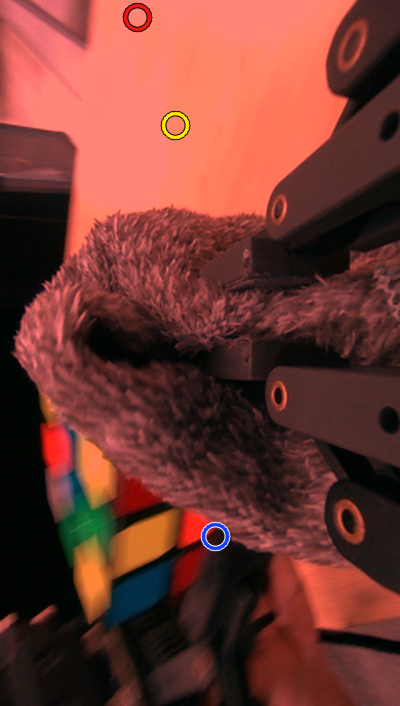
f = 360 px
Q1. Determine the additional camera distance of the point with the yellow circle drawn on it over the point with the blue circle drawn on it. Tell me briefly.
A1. Around 227 mm deeper.

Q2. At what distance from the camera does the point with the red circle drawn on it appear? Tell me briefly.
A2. Looks like 332 mm.

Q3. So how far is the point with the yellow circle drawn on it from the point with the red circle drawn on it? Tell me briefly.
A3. Estimated: 111 mm.

